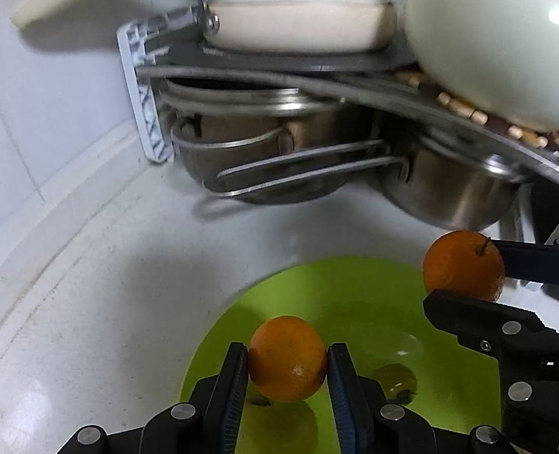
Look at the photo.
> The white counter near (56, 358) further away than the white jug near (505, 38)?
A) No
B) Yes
B
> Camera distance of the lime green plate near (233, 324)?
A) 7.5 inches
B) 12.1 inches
A
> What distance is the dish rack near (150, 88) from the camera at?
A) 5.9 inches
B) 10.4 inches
B
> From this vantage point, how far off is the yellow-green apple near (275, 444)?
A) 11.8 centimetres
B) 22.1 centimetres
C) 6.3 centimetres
A
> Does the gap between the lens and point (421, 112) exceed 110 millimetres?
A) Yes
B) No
A
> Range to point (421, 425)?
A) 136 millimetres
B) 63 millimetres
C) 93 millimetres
B
